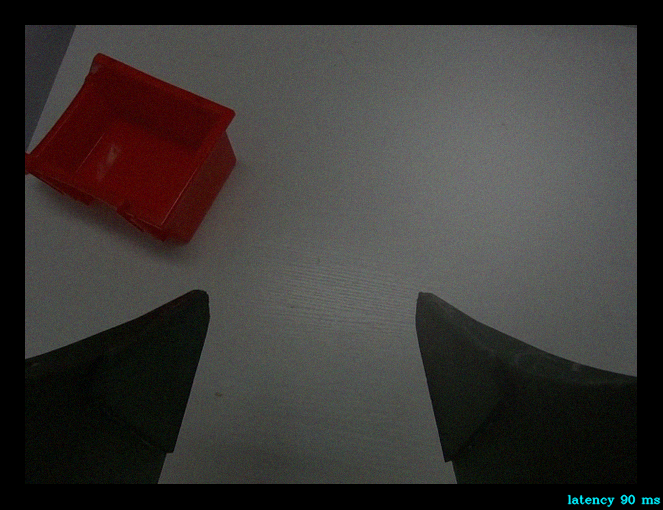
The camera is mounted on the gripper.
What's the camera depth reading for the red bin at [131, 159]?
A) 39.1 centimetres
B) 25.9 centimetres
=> A
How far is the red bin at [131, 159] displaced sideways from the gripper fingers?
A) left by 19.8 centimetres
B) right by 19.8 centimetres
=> A
